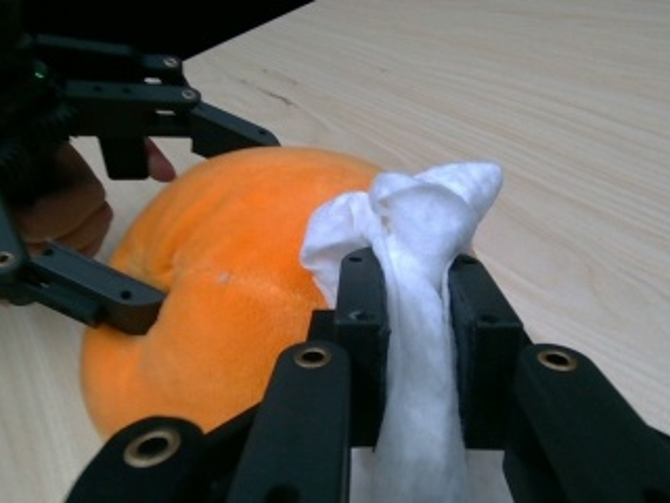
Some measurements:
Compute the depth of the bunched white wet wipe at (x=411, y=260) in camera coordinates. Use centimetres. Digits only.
9.4
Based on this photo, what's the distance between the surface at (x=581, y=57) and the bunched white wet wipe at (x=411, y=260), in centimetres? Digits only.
32.7
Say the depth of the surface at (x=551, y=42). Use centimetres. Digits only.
35.7
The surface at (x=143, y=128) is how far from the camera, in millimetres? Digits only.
191
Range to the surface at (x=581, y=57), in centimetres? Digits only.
33.1
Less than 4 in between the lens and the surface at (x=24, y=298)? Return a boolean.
False
